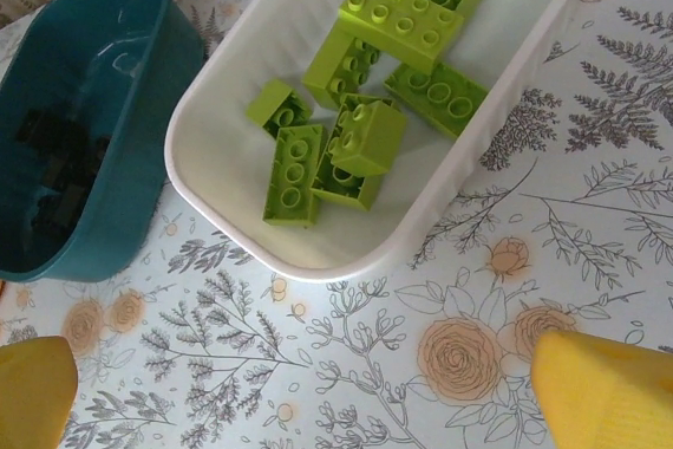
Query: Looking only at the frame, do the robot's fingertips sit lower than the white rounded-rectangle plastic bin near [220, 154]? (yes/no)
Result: Yes.
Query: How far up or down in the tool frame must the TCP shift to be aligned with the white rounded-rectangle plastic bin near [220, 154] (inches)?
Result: Move the gripper 1.5 inches down.
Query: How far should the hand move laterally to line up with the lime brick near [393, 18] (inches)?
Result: Just about 2.1 inches to the right.
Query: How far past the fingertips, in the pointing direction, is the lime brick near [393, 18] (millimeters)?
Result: Close to 202 millimeters.
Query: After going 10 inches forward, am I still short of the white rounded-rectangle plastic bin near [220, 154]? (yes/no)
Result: no
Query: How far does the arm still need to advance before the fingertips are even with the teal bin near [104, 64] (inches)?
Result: It's 14.7 inches.
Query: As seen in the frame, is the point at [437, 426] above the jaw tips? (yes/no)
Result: No.
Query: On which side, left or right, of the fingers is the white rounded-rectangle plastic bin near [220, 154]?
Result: My answer: left.
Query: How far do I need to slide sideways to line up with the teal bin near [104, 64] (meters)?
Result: It's 0.182 meters to the left.
